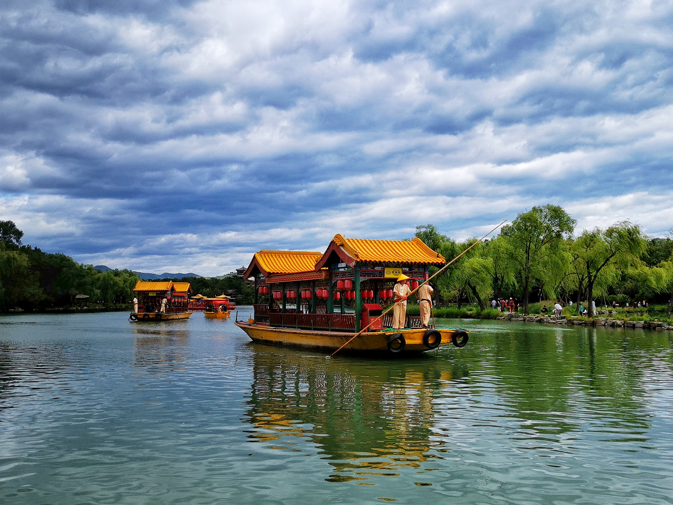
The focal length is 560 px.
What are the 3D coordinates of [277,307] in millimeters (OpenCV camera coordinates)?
(-3494, 3289, 32935)

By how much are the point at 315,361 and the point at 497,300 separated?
150ft

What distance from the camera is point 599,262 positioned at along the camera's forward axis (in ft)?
155

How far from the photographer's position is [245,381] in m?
16.2

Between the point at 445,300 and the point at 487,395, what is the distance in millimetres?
58091

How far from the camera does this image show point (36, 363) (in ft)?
68.9

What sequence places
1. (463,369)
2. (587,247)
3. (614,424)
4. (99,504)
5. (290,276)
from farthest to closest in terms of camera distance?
(587,247)
(290,276)
(463,369)
(614,424)
(99,504)

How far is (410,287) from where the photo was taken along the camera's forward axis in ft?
77.3

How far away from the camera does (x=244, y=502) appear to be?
19.9 ft

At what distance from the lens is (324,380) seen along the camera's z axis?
639 inches

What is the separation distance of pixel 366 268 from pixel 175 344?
13651mm

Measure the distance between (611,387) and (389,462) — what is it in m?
9.13

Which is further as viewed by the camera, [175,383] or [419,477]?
[175,383]

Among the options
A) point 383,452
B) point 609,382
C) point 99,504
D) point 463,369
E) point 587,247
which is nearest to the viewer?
point 99,504

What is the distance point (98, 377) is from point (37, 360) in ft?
21.6

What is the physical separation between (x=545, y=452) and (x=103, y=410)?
867 cm

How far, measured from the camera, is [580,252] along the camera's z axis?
162ft

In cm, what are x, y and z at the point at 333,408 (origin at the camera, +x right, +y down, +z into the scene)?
(-6, 333, 1179)

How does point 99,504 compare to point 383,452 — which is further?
point 383,452

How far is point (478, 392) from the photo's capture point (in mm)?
13716

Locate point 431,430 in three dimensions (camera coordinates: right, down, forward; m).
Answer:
(1.66, 3.10, 9.64)

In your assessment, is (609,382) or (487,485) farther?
(609,382)

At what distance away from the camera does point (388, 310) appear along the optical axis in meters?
22.1
